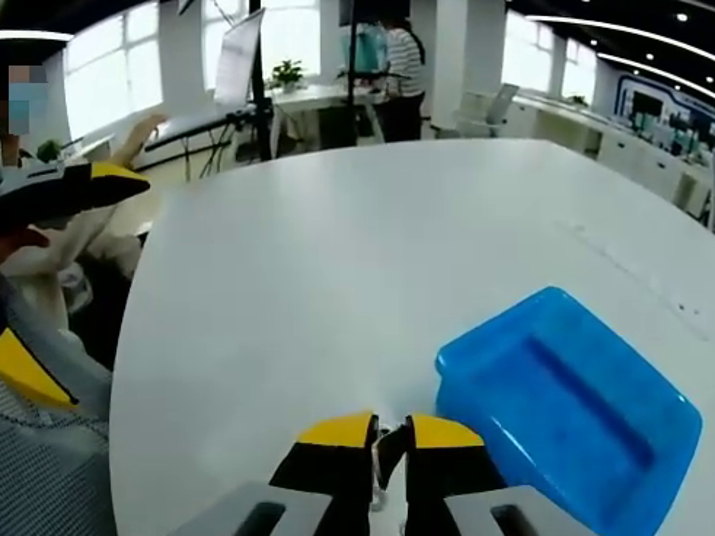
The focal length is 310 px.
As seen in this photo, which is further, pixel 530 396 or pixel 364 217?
pixel 364 217

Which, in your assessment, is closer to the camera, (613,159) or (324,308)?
(324,308)

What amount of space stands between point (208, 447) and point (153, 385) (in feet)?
0.257

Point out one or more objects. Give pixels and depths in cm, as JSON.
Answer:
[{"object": "blue container", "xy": [567, 408], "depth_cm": 16.6}]

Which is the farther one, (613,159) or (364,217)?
(613,159)

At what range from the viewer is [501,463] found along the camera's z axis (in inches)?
5.17

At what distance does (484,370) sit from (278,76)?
302.5 cm

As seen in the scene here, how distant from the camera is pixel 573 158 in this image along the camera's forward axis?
2.366ft

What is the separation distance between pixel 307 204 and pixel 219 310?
22.2 cm

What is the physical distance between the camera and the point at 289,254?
33.6cm

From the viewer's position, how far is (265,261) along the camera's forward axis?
326 mm

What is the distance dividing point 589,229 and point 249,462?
19.91 inches

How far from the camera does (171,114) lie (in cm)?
321.3

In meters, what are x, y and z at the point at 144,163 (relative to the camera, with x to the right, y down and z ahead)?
(-3.070, -1.443, 3.443)

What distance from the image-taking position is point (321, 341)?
0.237 m

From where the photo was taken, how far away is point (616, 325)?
0.222 metres

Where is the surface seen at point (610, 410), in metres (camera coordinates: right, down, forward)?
(0.182, 0.107, 0.151)

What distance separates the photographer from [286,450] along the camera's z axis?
16.5cm
